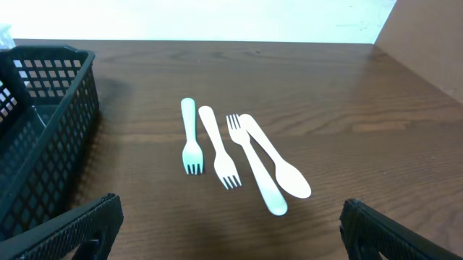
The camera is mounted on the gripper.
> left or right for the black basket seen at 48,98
left
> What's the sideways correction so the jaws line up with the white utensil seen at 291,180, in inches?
right by 3.0 inches
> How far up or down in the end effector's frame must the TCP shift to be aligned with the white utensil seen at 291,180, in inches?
down by 4.1 inches
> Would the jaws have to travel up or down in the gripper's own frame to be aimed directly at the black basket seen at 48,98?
down
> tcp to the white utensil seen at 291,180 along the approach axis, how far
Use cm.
approximately 16.2 centimeters
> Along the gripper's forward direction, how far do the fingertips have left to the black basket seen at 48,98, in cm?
approximately 25.8 centimeters
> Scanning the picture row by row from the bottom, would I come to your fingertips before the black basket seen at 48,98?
yes
